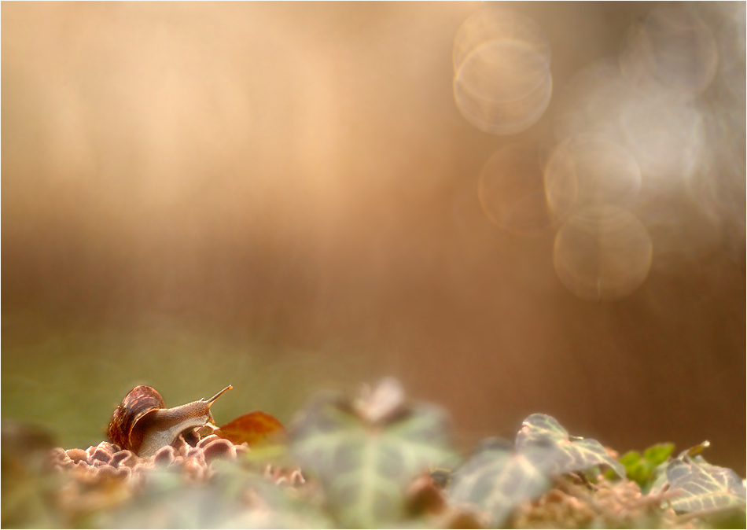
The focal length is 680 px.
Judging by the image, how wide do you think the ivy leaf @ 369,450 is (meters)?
0.042 m
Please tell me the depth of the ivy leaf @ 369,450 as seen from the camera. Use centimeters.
18.8 cm
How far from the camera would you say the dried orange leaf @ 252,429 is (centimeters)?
27.1 cm
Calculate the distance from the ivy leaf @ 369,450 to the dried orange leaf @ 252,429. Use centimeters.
9.6 cm
